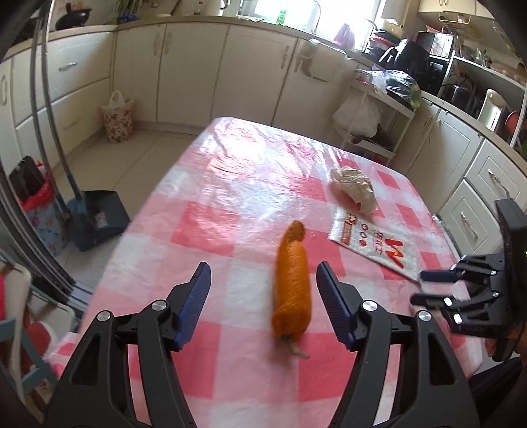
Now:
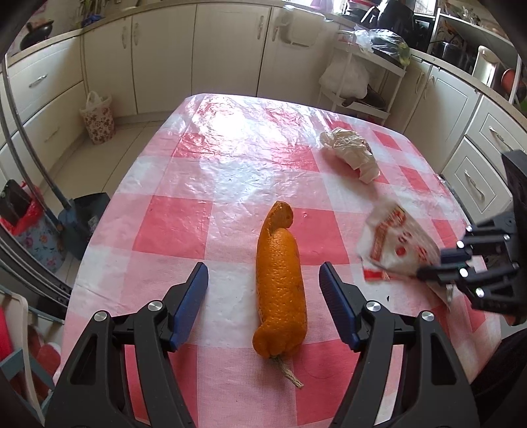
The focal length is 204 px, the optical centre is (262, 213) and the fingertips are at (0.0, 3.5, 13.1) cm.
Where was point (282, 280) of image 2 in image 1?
[296, 275]
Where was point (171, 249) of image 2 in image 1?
[205, 246]
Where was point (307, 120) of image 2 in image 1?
[320, 155]
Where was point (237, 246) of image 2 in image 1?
[258, 251]
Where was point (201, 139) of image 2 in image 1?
[230, 160]
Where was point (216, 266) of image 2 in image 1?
[241, 263]
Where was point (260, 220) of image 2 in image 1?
[278, 234]
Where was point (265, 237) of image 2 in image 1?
[285, 245]
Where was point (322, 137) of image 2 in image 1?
[332, 173]
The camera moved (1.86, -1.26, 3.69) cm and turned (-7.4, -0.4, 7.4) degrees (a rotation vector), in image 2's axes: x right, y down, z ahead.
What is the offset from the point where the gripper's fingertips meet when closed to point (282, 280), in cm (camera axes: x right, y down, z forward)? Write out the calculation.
In image 1: (296, 275)
Lens distortion: small
Corrected for the turn = (296, 275) rotated by (7.4, 0.4, -7.4) degrees = (302, 242)
Parallax in y = 242 − 280 = -38 px
Pixels from centre = 242 − 213 = 29 px
Depth = (focal length × move down − pixels from centre × move ahead) / parallax = (204 × (-1.26) − 29 × 3.69) / (-38) = (-257.04 − 107.01) / (-38) = -364.05 / (-38) = 9.6 cm
Right of the camera ≈ 1.0 cm
Down from the camera ≈ 3.3 cm
From the fingertips = (right, down, depth) − fingertips = (1.0, 3.3, 9.6) − (0.0, 3.5, 13.1) = (1.0, -0.2, -3.5) cm
Is that point where the fingertips would close? maybe
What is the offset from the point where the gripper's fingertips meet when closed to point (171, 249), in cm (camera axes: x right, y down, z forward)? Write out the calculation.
In image 1: (205, 246)
Lens distortion: too large to triangulate
Estimated depth ≈ 12.8 cm
Right of the camera ≈ -6.2 cm
Down from the camera ≈ 2.5 cm
From the fingertips = (right, down, depth) − fingertips = (-6.2, 2.5, 12.8) − (0.0, 3.5, 13.1) = (-6.2, -1.0, -0.3) cm
Is that point where the fingertips would close? no
